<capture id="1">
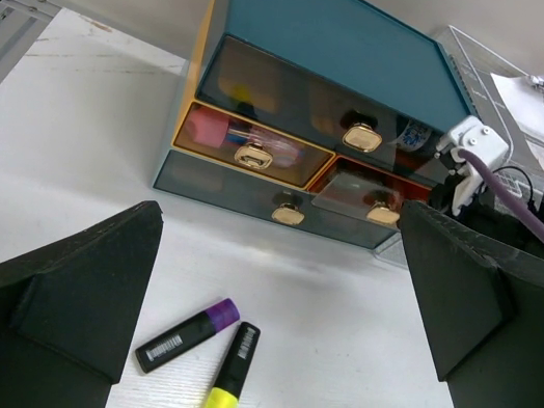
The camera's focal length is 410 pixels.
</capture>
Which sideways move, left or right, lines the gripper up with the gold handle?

right

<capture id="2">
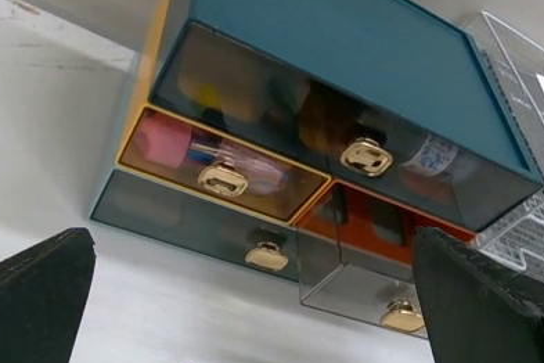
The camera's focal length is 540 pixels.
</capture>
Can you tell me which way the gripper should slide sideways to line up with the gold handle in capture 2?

right

